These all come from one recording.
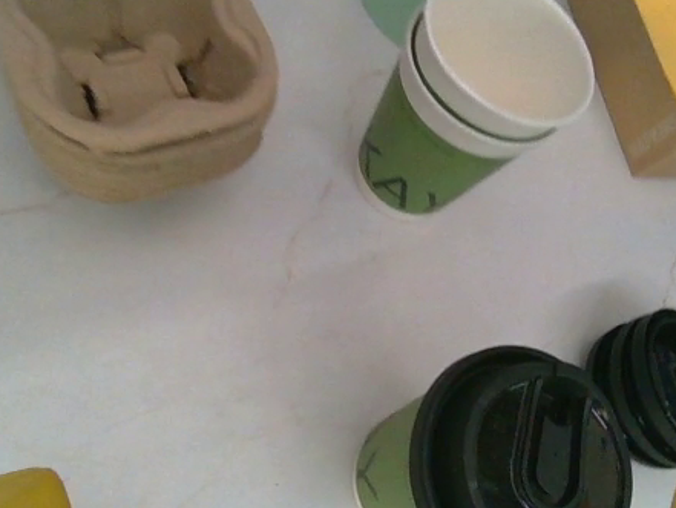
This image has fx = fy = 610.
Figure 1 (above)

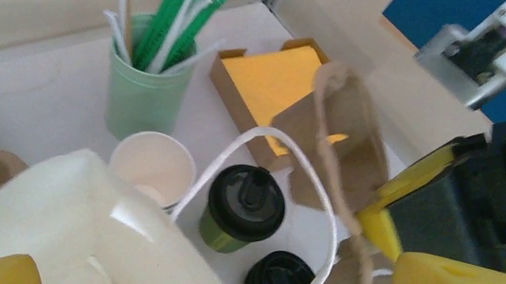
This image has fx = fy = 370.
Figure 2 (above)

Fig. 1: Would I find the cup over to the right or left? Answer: right
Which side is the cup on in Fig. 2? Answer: left
